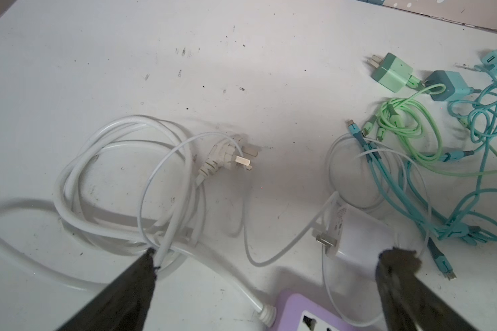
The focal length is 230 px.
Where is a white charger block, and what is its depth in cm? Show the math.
Pixel: (364, 236)
Endpoints: (345, 262), (370, 216)
Size in pixels = sqrt((370 - 345)^2 + (262 - 216)^2) = 52 px
True size: about 4.9 cm
Distance = focal length * true size / size in pixels = 230 * 4.9 / 52 = 21.7 cm
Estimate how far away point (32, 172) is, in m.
0.217
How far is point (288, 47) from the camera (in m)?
0.356
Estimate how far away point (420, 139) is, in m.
0.317
